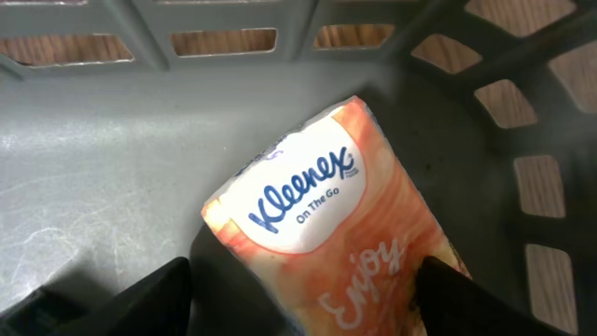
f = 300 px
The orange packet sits 1.1 in from the gripper's fingertips.
